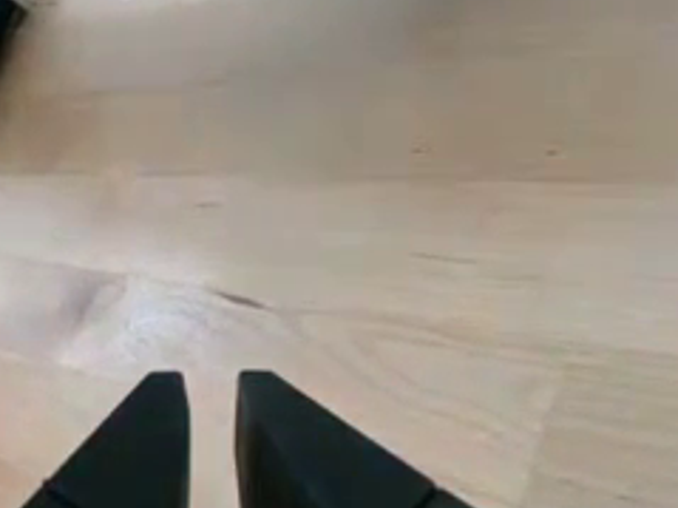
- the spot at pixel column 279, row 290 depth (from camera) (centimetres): 33.2
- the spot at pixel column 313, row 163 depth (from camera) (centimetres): 34.9
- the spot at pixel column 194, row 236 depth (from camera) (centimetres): 37.0
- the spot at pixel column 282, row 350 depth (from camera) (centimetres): 31.9
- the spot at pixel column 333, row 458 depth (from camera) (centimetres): 8.3
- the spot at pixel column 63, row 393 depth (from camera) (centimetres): 37.5
